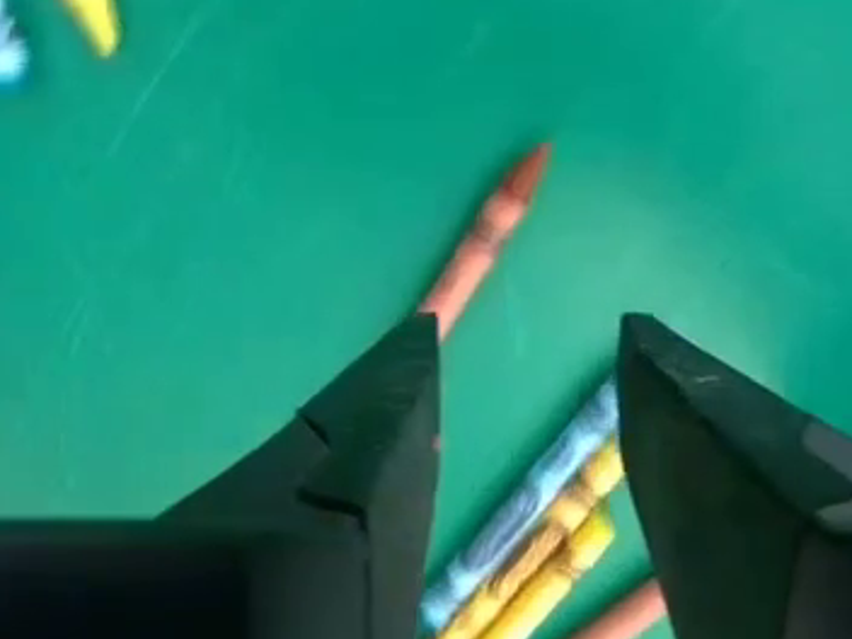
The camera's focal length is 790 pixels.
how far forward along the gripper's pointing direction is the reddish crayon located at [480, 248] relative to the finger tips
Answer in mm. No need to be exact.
approx. 58 millimeters
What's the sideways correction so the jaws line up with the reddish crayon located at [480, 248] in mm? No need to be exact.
left 8 millimeters
